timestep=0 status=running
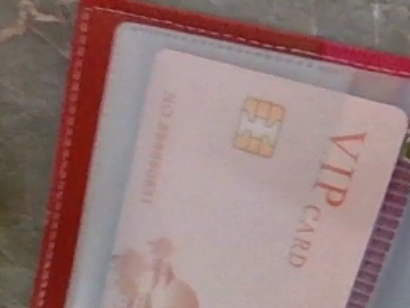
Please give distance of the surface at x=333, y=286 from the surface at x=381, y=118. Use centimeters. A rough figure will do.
approx. 4 cm
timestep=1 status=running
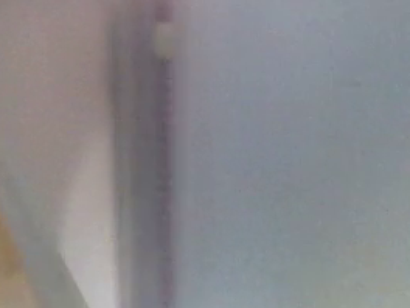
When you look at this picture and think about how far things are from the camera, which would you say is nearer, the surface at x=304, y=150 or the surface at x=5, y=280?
the surface at x=304, y=150
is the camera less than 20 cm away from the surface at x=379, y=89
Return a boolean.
true
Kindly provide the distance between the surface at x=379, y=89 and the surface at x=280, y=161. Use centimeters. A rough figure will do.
approx. 2 cm
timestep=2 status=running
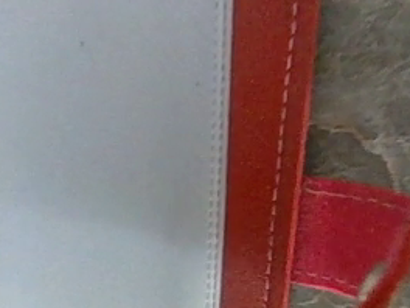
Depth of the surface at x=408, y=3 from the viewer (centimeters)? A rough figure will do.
approx. 11 cm
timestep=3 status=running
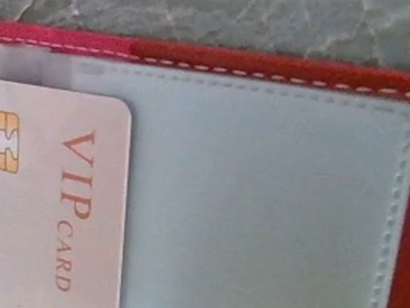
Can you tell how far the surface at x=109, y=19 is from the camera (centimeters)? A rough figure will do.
approx. 11 cm
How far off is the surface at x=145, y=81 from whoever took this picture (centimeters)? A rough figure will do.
approx. 10 cm
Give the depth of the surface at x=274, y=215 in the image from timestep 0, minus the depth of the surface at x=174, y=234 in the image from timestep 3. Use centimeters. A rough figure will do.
3 cm
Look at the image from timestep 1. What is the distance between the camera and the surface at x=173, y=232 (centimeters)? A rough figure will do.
approx. 12 cm
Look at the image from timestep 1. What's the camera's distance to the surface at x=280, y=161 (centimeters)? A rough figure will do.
approx. 10 cm
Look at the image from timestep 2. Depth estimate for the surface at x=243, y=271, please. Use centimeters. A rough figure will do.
approx. 12 cm
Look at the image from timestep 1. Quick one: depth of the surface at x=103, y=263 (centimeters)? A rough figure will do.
approx. 13 cm
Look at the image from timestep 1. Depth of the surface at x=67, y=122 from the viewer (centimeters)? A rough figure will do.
approx. 13 cm
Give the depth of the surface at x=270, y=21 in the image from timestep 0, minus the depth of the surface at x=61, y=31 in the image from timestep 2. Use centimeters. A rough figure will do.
2 cm
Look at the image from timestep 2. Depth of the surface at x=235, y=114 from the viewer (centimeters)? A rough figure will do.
approx. 11 cm
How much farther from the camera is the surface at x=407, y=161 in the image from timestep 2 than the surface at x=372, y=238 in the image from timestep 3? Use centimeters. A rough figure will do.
2 cm
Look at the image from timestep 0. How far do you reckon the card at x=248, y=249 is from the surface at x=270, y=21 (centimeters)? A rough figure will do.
approx. 5 cm
